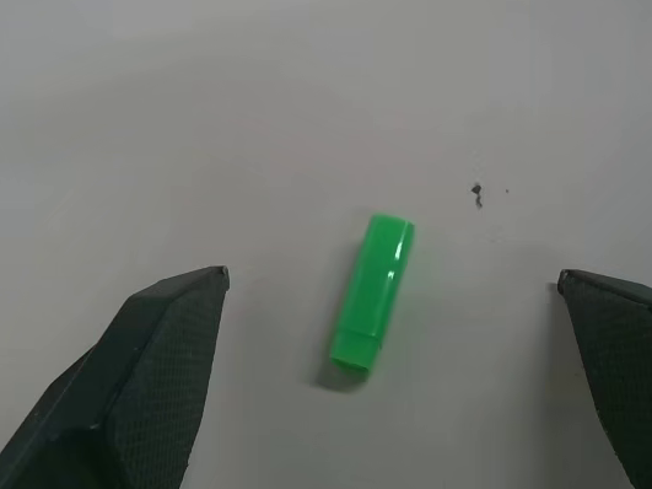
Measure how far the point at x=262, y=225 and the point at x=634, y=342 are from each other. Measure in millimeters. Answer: approx. 80mm
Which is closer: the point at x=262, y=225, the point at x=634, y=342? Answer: the point at x=634, y=342
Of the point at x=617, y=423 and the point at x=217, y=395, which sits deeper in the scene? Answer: the point at x=217, y=395
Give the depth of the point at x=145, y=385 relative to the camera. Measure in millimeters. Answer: approx. 65mm
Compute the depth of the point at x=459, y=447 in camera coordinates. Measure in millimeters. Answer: approx. 89mm
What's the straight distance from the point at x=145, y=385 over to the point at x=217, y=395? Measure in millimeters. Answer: approx. 36mm
